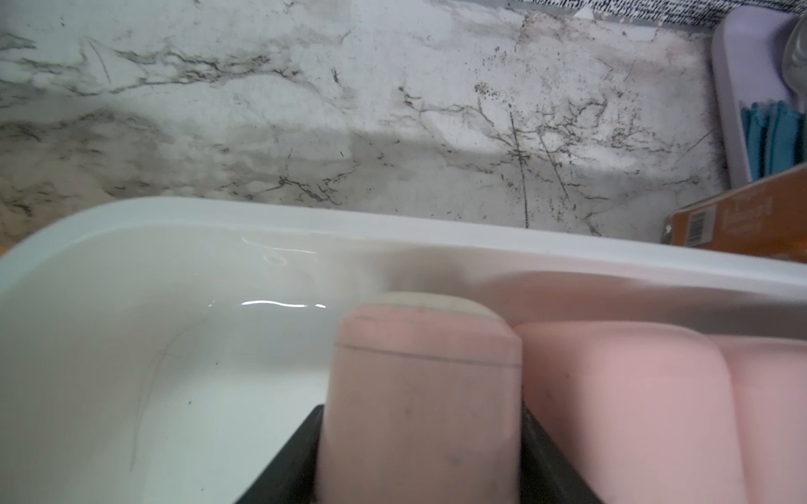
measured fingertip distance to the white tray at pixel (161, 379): 116 millimeters.
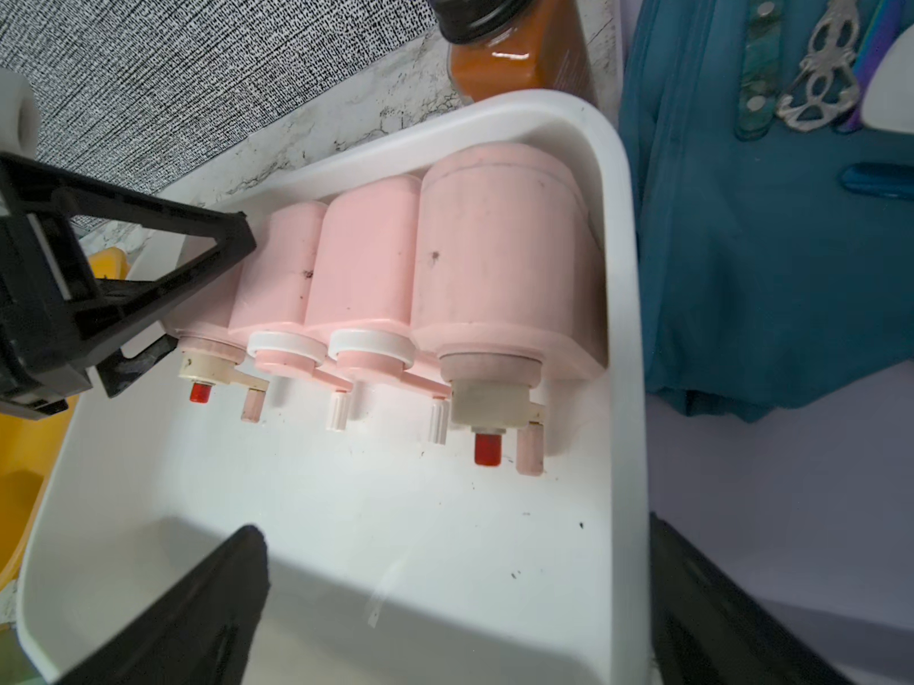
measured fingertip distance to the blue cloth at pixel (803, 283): 129 millimeters.
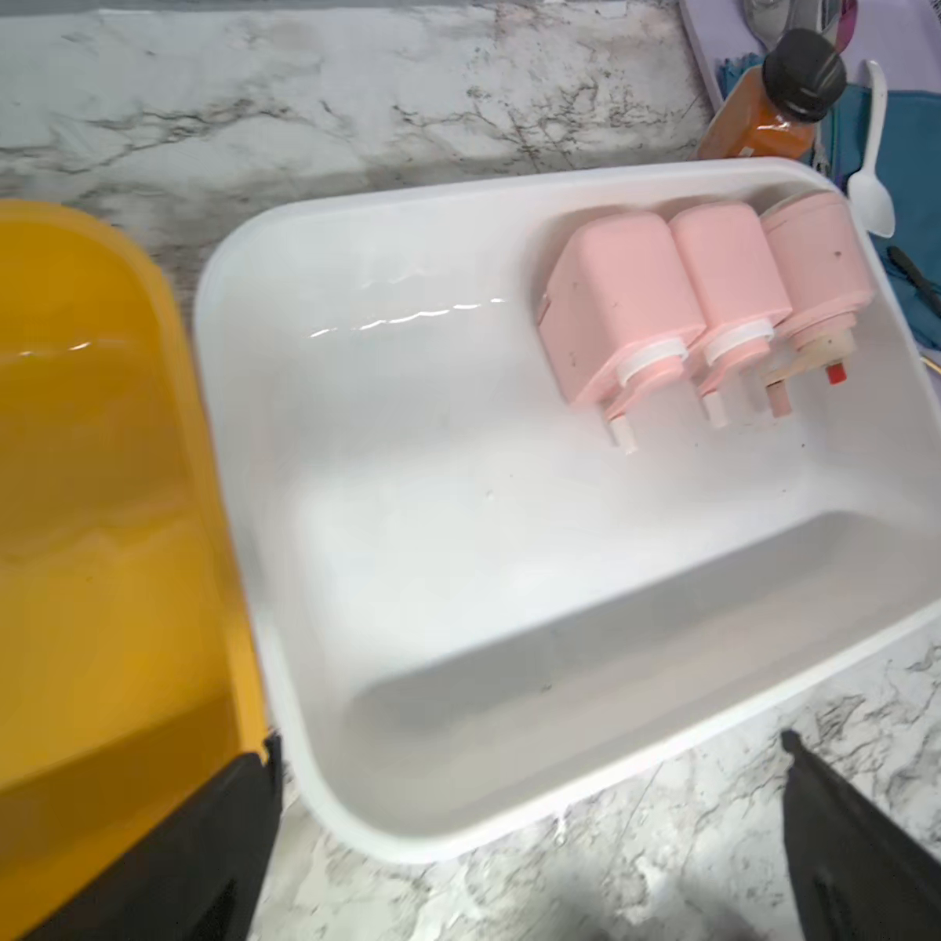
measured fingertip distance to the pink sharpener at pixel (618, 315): 192 millimeters.
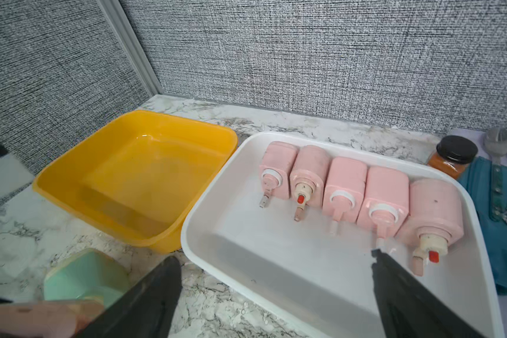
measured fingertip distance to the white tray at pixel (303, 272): 222 millimeters.
